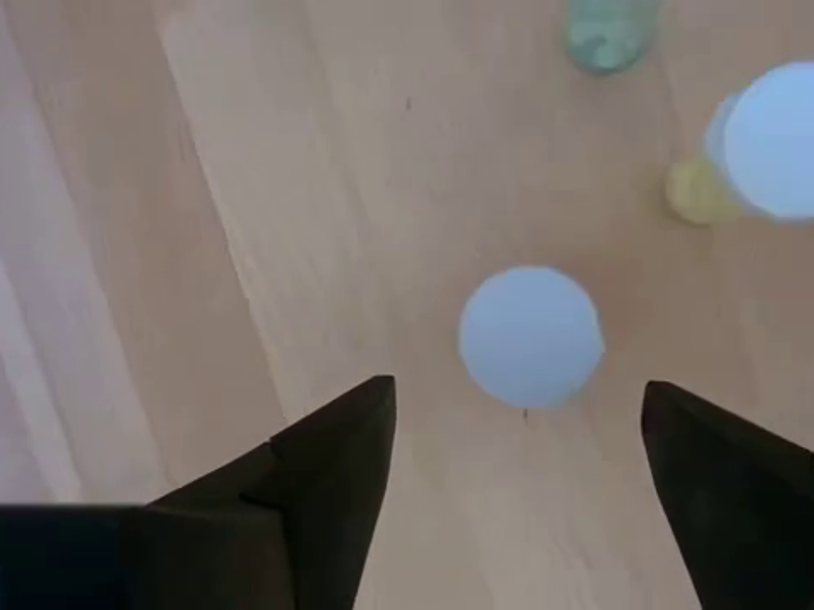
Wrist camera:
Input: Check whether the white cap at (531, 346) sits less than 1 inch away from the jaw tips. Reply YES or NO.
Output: YES.
